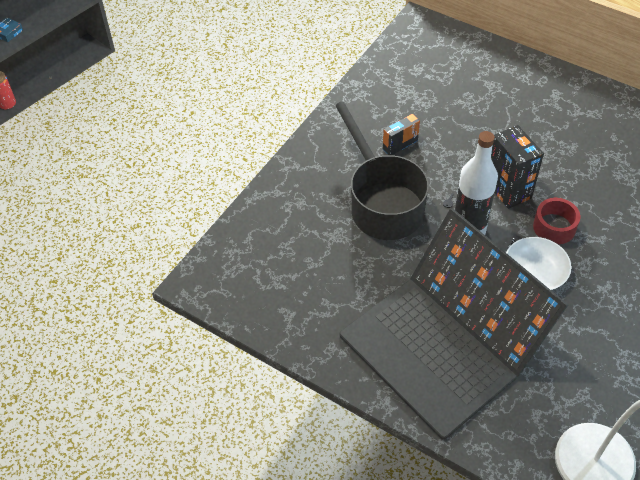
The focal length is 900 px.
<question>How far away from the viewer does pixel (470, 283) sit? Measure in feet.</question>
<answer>6.0</answer>
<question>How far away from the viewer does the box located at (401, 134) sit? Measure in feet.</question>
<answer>7.0</answer>
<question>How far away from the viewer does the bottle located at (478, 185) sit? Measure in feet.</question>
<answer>6.1</answer>
